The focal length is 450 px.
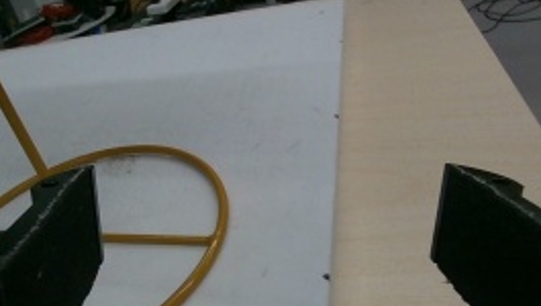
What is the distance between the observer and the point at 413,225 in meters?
0.221

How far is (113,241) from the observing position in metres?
0.213

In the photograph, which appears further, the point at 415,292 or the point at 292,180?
the point at 292,180

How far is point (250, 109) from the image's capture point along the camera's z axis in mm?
308

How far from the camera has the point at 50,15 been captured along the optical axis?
272.0cm

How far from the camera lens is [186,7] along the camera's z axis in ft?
6.105

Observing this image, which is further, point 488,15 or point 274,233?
point 488,15

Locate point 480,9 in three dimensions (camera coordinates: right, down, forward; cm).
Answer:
(95.4, -65.8, 218.2)

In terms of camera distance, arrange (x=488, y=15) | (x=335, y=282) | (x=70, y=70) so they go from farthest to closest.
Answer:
(x=488, y=15)
(x=70, y=70)
(x=335, y=282)

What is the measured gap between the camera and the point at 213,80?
14.27 inches

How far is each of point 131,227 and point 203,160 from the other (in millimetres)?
64

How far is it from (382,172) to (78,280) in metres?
0.201

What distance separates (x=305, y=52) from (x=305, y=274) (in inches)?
9.35

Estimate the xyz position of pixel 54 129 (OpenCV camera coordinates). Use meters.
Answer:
(-0.172, -0.019, 0.336)

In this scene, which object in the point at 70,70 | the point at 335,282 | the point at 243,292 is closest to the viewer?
the point at 243,292

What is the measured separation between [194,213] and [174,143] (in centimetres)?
7.7

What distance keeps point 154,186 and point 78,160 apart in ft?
0.231

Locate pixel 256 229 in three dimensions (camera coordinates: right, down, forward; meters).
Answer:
(-0.007, 0.036, 0.207)

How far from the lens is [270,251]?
195 millimetres

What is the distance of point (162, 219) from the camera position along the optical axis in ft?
0.733

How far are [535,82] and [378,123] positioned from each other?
1.481 metres

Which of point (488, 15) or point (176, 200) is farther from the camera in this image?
point (488, 15)

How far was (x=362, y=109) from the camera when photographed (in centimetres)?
32.2
